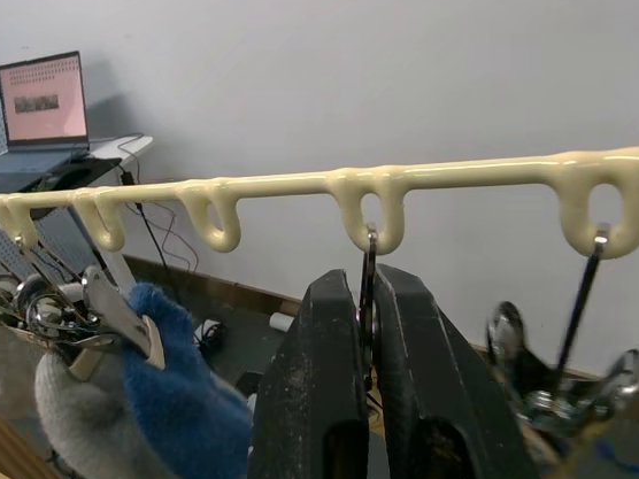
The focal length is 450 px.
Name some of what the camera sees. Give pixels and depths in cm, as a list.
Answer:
- clip [367, 304]: 9.6 cm

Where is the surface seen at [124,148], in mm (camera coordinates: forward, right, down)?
(1095, -478, -223)

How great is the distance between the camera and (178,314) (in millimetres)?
170

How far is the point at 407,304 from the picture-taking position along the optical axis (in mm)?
80

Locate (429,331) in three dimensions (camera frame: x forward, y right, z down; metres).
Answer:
(0.072, 0.018, 0.015)

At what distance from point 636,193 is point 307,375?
0.264 feet

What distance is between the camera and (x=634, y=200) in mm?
95

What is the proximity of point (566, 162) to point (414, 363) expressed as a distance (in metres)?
0.056

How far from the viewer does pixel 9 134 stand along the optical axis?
4.018 ft

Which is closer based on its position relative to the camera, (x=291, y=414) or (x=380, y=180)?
(x=291, y=414)

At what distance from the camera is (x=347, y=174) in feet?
0.340

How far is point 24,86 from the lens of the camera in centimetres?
118.8

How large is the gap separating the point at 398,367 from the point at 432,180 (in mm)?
48

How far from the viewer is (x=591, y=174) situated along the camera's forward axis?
0.090 meters

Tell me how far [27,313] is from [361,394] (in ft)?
0.413

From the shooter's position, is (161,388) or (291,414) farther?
(161,388)

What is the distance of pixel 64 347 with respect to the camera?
145 millimetres
